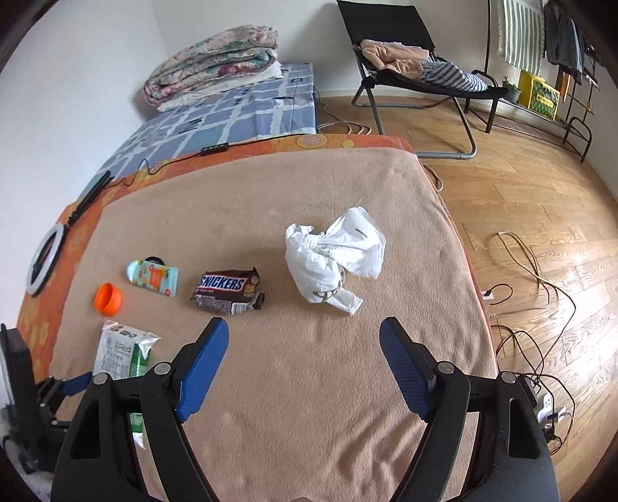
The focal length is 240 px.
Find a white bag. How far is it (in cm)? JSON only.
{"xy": [331, 258], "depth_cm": 20.5}
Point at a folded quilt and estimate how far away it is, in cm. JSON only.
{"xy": [212, 62], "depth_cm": 77.5}
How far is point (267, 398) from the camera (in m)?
0.185
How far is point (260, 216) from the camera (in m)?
0.309
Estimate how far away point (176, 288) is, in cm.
26.1
